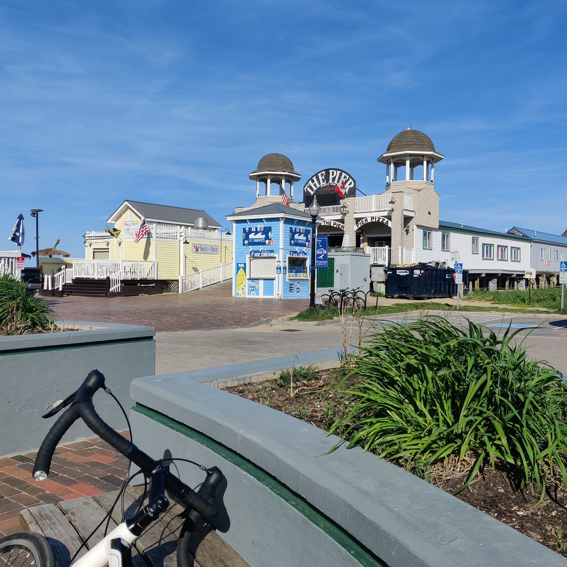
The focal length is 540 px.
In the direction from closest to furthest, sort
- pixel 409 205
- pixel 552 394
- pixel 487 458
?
pixel 487 458 < pixel 552 394 < pixel 409 205

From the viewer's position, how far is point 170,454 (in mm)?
3090

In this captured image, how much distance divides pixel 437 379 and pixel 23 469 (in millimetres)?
3501

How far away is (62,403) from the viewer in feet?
5.86

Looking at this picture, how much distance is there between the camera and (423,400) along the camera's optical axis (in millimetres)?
2623

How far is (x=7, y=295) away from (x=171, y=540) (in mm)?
4043

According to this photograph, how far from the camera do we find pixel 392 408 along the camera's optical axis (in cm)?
264

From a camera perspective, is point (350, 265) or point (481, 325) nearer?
point (481, 325)

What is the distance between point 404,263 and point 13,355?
30584mm

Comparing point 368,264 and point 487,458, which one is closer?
point 487,458

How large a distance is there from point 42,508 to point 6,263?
17868 mm

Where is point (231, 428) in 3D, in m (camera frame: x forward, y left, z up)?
(2.55, 0.25, -0.69)

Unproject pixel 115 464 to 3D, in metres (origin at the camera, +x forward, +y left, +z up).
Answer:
(4.44, 1.39, -1.50)

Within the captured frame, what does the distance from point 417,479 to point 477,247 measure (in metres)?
41.3

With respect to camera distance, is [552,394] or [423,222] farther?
[423,222]

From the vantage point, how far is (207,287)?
33.7 m

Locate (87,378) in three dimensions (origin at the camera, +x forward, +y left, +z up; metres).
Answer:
(1.84, 0.67, -0.33)

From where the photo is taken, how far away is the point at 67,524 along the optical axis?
2668 millimetres

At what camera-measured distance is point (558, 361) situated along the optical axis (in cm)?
902

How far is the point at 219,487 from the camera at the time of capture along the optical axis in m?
2.71

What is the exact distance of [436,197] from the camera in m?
36.1

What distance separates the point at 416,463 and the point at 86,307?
68.3 feet

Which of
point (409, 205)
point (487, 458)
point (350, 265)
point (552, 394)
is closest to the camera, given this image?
point (487, 458)
